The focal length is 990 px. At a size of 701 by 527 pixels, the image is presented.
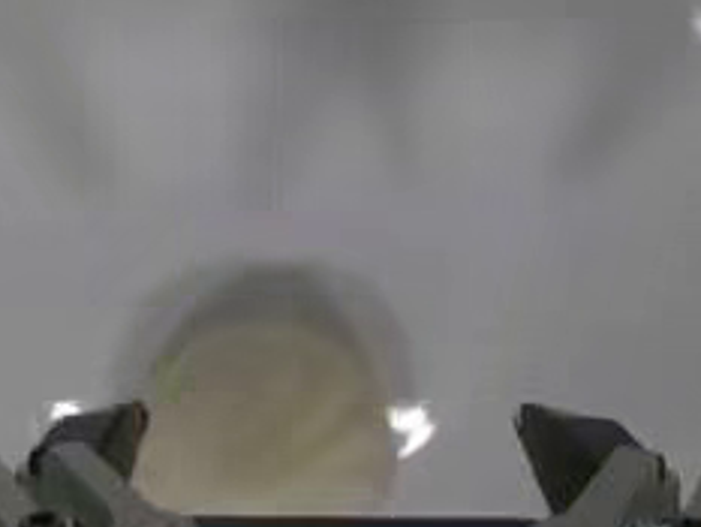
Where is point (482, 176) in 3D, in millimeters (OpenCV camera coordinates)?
(41, -28, 309)

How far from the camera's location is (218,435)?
295 mm

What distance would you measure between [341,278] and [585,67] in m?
0.10

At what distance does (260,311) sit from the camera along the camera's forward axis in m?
0.30

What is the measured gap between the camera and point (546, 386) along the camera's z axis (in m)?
0.32

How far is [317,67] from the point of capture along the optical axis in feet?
0.98

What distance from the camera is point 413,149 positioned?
30.6 cm

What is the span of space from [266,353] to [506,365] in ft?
0.25

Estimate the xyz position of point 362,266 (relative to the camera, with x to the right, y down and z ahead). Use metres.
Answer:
(0.003, 0.001, 0.307)

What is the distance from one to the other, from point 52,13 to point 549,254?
0.17 meters

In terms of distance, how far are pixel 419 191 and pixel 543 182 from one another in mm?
39

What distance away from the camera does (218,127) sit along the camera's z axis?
0.973ft

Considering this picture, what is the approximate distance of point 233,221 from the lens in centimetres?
30.0

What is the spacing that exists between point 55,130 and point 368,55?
0.321ft

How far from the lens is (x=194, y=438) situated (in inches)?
11.58

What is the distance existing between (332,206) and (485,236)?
4.9cm

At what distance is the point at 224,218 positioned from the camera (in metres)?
0.30

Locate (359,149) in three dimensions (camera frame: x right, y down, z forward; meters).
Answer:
(0.002, -0.036, 0.303)
